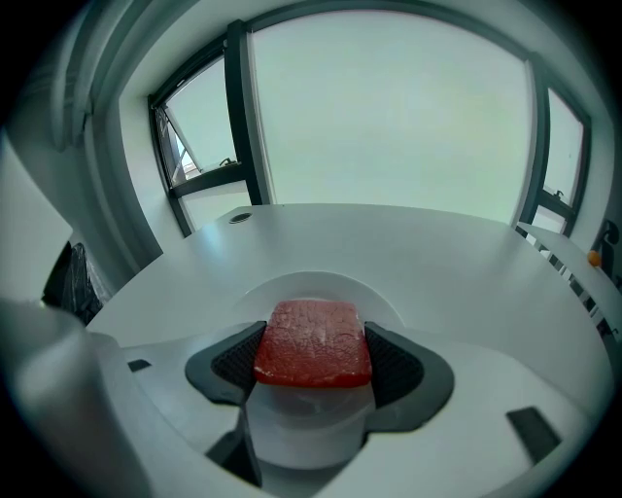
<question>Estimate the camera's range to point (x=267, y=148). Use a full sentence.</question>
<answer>In this image, the depth of point (x=267, y=148) is roughly 55.5 cm.</answer>
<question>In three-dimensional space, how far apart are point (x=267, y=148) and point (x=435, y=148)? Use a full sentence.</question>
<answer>distance from point (x=267, y=148) to point (x=435, y=148) is roughly 64.7 cm</answer>
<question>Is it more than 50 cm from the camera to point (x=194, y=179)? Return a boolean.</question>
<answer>true</answer>
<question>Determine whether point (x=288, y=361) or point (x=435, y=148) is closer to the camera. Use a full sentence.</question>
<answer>When point (x=288, y=361) and point (x=435, y=148) are compared by distance to the camera, the closer is point (x=288, y=361).</answer>
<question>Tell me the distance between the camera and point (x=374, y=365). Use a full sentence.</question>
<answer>In camera coordinates, point (x=374, y=365) has a depth of 6.7 cm.</answer>
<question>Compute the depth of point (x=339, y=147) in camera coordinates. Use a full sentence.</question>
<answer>By my estimate, point (x=339, y=147) is 46.0 cm from the camera.</answer>
